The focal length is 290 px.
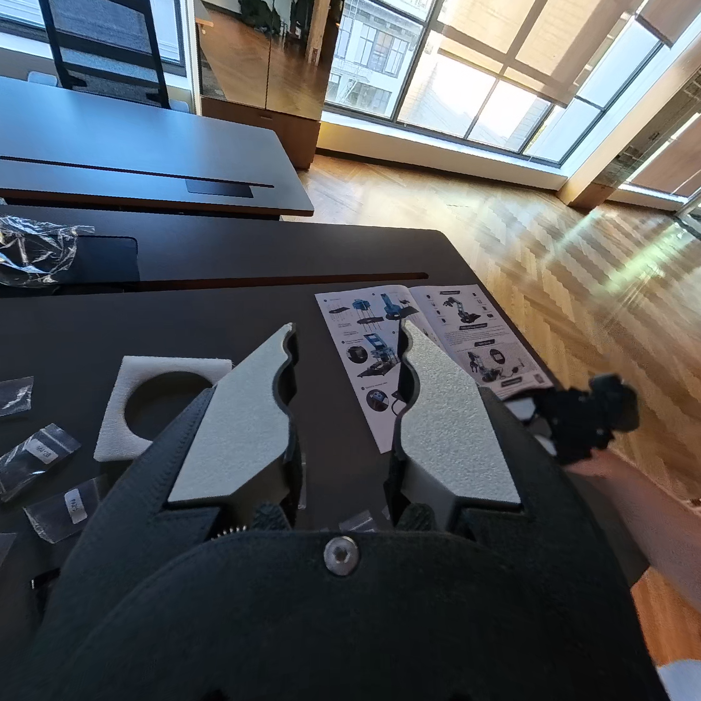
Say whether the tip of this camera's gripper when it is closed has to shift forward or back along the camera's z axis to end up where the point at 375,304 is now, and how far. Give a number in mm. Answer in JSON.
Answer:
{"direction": "forward", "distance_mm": 389}

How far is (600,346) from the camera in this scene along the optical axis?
283.2 cm

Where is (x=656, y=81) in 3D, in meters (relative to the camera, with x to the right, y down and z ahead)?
(4.196, -3.690, 4.036)

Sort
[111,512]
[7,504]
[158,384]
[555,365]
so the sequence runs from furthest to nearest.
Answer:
1. [555,365]
2. [158,384]
3. [7,504]
4. [111,512]

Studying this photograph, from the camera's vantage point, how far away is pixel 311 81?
2324mm

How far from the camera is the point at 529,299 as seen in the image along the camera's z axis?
290.8 cm

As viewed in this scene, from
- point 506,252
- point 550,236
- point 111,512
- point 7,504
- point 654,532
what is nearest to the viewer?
point 111,512

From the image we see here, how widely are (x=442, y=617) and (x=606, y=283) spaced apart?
5031mm

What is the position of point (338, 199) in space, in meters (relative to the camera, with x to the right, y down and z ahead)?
(-0.109, -1.429, 2.791)

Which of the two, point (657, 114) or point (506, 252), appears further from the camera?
point (657, 114)

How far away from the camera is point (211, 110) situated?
223.1 cm

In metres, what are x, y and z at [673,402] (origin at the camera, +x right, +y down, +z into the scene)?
(2.920, 0.468, 2.662)

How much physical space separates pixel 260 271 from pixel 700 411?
4.115m

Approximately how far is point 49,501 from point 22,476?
3.5 centimetres

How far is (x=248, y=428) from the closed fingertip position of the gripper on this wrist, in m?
0.086

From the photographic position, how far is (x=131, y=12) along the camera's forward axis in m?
1.448

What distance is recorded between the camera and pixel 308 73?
2.274 metres

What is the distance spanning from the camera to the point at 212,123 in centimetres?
153.1

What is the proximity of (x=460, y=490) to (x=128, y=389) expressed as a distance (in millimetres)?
375

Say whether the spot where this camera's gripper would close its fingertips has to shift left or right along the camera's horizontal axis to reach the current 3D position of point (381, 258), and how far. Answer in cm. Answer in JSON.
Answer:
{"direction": "right", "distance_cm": 6.8}

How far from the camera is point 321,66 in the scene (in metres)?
2.263

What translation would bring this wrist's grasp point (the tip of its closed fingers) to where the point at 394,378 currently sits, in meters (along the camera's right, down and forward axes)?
(0.069, 0.059, 0.310)

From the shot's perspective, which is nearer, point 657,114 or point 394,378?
point 394,378

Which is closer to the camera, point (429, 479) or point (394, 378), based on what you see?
point (429, 479)

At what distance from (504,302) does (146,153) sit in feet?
9.054

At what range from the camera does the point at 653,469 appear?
81.85 inches

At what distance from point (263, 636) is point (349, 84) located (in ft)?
13.371
